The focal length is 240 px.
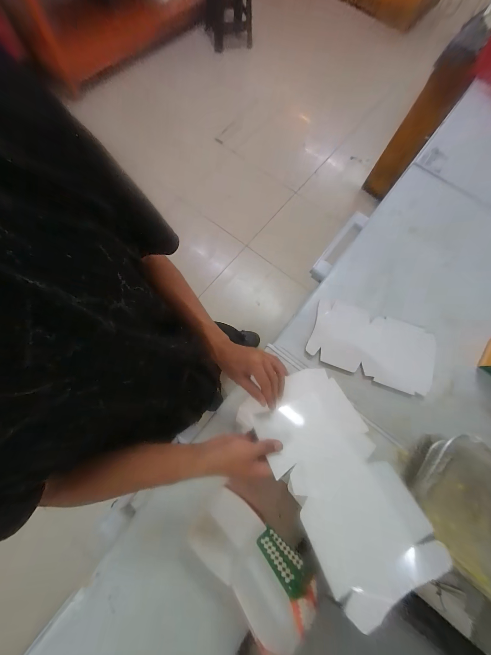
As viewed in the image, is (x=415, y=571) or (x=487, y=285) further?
(x=487, y=285)

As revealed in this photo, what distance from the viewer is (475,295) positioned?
680mm

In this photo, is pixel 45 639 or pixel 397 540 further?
pixel 45 639

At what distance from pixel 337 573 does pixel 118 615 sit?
45.6 centimetres

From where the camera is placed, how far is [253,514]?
0.478 meters

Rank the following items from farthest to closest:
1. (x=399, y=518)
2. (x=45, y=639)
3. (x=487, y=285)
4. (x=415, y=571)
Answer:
1. (x=487, y=285)
2. (x=45, y=639)
3. (x=399, y=518)
4. (x=415, y=571)

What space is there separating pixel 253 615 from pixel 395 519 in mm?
262

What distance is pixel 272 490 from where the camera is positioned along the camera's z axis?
541 mm

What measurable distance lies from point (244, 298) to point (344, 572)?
145.9 cm

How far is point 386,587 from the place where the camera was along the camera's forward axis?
11.82 inches

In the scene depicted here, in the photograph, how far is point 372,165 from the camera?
189.3 cm

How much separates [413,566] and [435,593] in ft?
1.041

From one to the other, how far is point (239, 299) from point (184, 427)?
1.249 m

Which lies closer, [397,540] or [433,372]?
[397,540]

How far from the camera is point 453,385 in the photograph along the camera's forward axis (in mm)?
607

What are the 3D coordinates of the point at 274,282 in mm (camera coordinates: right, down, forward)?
(194, -307, 1651)

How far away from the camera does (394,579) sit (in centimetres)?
30.5

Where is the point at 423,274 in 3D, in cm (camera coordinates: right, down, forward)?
(50.6, -15.0, 69.4)

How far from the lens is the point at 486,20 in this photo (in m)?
1.084

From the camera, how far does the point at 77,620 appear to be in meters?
0.460

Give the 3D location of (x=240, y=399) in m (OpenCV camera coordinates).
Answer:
(-0.013, 0.176, 0.596)

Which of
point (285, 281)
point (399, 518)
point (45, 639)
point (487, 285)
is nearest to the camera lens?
point (399, 518)

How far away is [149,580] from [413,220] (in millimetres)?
1109
